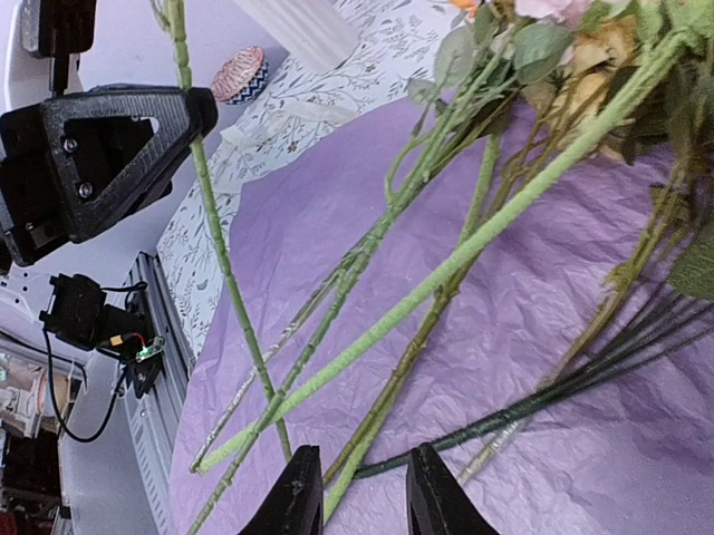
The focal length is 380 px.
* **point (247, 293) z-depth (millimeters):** 346
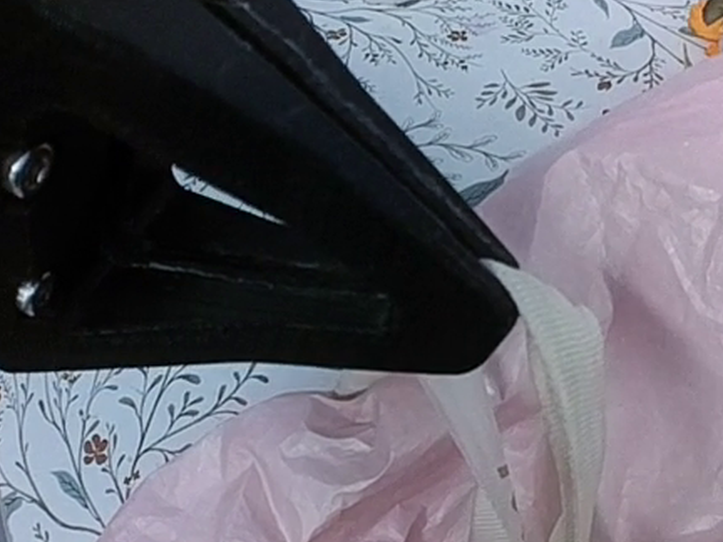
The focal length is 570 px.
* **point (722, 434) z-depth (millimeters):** 101
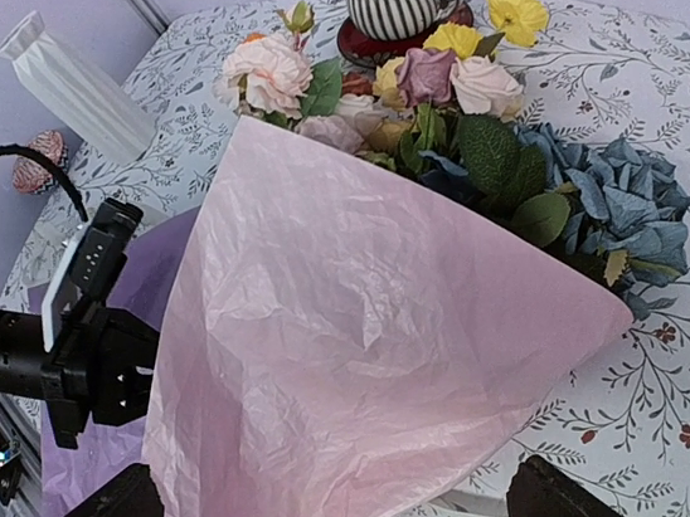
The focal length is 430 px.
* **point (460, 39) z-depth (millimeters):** 326
